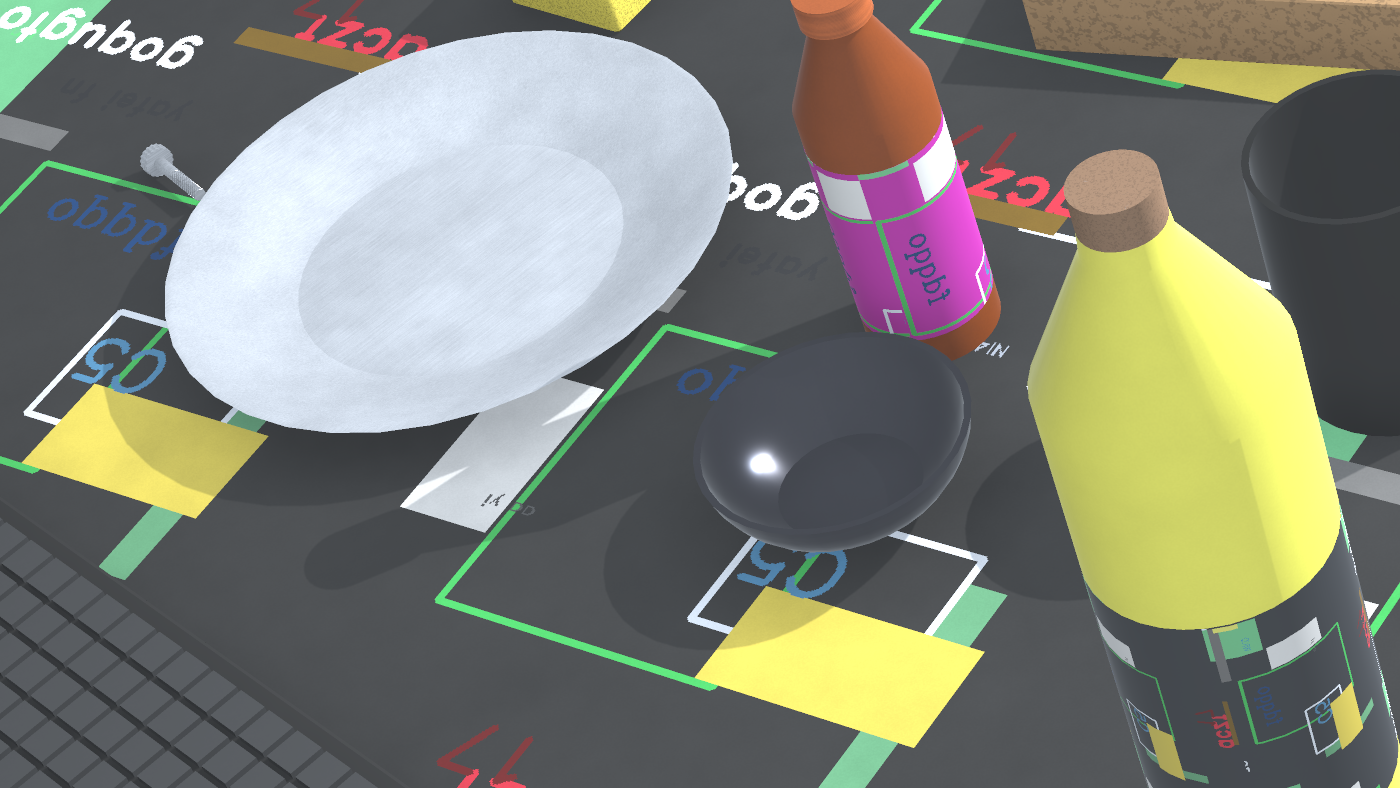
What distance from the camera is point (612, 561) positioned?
177.9 centimetres

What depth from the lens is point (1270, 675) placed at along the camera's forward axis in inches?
57.63

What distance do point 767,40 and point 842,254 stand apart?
0.234 m

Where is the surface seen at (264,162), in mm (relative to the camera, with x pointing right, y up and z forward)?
(-195, 104, 2001)

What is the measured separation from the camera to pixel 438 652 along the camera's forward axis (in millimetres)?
1768

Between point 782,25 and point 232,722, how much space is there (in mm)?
449

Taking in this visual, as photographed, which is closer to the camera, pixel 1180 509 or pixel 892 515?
pixel 1180 509

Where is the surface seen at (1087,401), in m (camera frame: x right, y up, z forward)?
(0.122, -0.002, 1.403)

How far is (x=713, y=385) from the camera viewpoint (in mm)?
1840

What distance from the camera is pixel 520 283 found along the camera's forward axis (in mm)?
1916

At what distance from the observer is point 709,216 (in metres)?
1.883

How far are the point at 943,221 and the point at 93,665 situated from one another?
0.384 metres

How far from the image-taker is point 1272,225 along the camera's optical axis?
166.3 cm

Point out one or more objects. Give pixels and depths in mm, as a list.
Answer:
- bottle [1204,506]: 1411 mm
- bolt [163,165]: 2038 mm

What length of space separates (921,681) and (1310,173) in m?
0.249

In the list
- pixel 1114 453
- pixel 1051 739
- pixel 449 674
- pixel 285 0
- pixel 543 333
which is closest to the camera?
pixel 1114 453

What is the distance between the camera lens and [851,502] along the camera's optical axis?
1760 millimetres

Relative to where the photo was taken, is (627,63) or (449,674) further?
(627,63)
